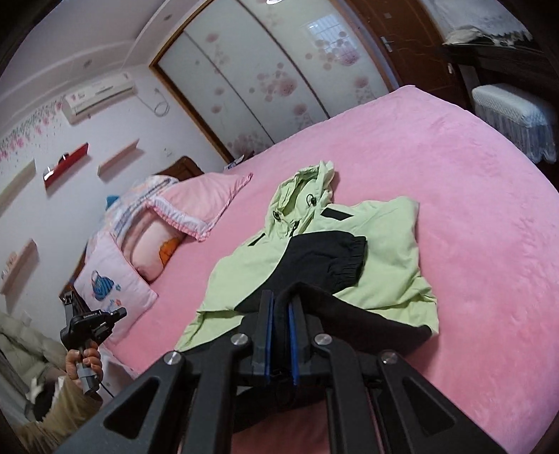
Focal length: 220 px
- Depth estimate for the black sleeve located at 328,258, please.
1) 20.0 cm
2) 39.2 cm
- 2)
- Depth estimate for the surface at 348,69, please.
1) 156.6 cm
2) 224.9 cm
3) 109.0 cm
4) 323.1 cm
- 1)
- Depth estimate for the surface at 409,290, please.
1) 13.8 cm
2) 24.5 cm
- 2)
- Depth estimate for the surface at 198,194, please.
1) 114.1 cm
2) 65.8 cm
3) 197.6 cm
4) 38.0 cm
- 1)
